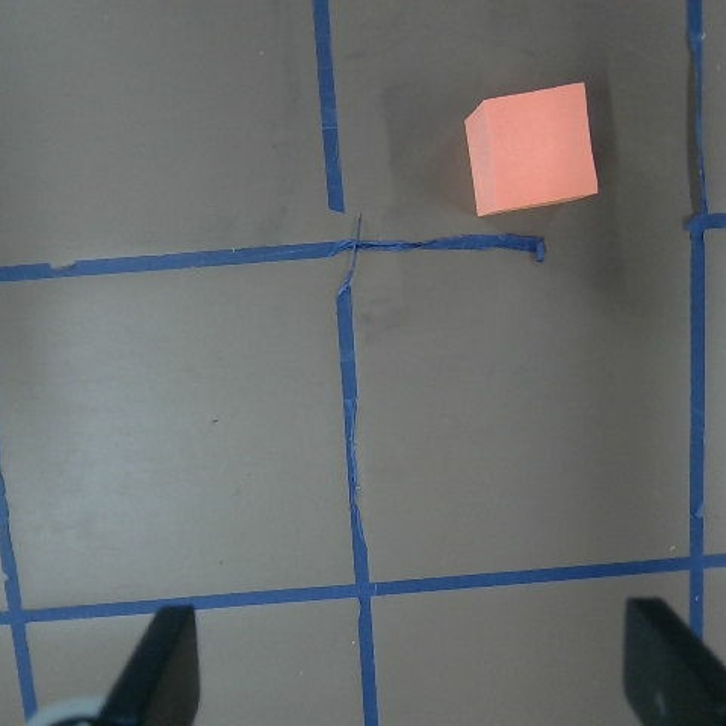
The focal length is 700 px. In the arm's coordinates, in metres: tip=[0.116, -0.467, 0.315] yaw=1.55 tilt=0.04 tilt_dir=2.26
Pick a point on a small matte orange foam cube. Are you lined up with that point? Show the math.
Small matte orange foam cube: at (530, 152)
Where the gripper would land: (361, 414)
Gap right in the image ≈ 0.097 m
Gap up in the image ≈ 0.157 m
Image right, in the arm's axes = (cos(yaw), sin(yaw)) = (cos(1.55), sin(1.55)) = (0.021, 1.000)
Image up, in the arm's axes = (-sin(yaw), cos(yaw)) = (-1.000, 0.021)
Move = gap right * image right + gap up * image up = 0.097 * (0.021, 1.000) + 0.157 * (-1.000, 0.021) = (-0.155, 0.100) m
Target = tip + move = (0.116, -0.467) + (-0.155, 0.100) = (-0.039, -0.367) m
Length of the move = sqrt((-0.155)^2 + 0.100^2) = 0.184 m
Lined up (within 0.02 m)? 0.184 >= 0.02, so no
